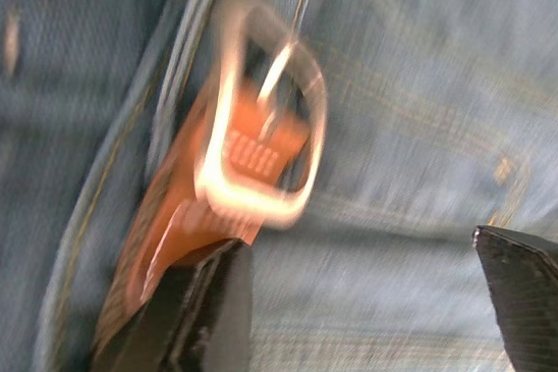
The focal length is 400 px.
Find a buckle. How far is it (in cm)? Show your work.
Location: (243, 18)
Endpoints: (251, 222), (276, 15)
Size in the image = sqrt((276 - 251)^2 + (222 - 15)^2) = 209 px
True size ≈ 5.2 cm
Depth = focal length * true size / size in the image = 400 * 5.2 / 209 = 10.0 cm
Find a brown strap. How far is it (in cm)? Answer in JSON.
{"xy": [173, 225], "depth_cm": 8.6}
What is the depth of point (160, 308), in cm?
6.5
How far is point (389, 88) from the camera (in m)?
0.13
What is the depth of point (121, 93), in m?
0.09
